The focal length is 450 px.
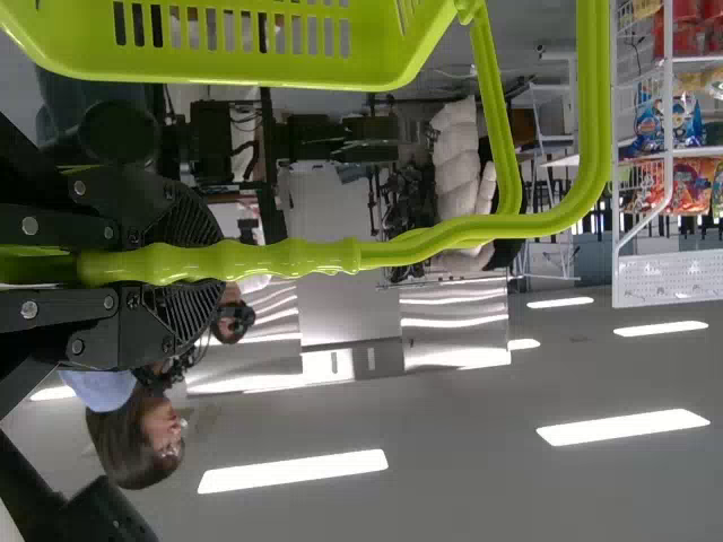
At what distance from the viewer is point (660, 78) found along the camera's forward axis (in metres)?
1.451

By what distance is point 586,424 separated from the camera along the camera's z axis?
329.2 centimetres

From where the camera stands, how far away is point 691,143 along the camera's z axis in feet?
5.095

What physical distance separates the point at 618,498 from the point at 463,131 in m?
2.585

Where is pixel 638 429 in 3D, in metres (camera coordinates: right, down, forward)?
(2.012, 1.181, 3.177)

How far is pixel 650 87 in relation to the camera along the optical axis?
1.487 metres

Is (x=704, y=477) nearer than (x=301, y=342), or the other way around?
(x=704, y=477)

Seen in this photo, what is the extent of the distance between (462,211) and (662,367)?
2.990m

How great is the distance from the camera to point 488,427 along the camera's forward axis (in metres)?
3.499

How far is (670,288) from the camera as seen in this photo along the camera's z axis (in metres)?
1.660

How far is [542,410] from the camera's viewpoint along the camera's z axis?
374.7 centimetres

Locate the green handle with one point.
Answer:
[305,258]

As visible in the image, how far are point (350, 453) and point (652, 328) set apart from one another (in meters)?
4.837

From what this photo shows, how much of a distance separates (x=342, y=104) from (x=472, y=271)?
68.94 inches

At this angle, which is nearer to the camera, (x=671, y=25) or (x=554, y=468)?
(x=671, y=25)

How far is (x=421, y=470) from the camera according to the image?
2.969m

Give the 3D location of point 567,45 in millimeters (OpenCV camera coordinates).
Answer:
(1327, -1419, 2818)
